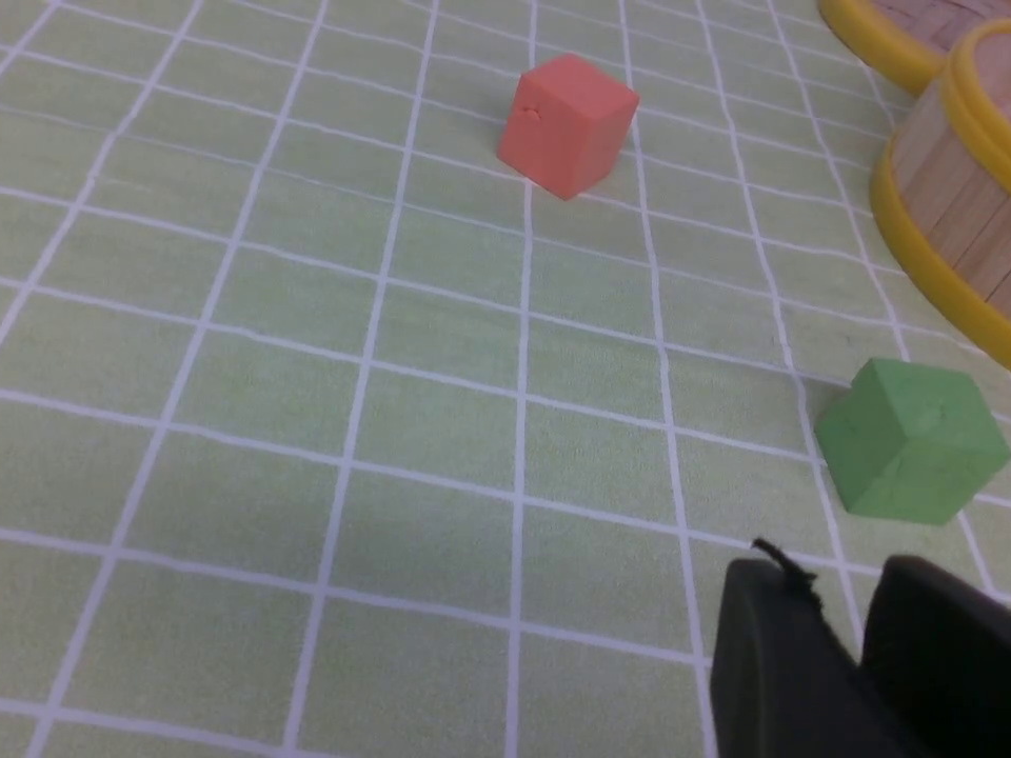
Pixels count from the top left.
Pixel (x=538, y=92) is 33 mm above the work surface.
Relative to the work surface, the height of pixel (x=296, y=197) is 0 mm.
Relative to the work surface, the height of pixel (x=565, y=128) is 26 mm.
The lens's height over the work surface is 197 mm.
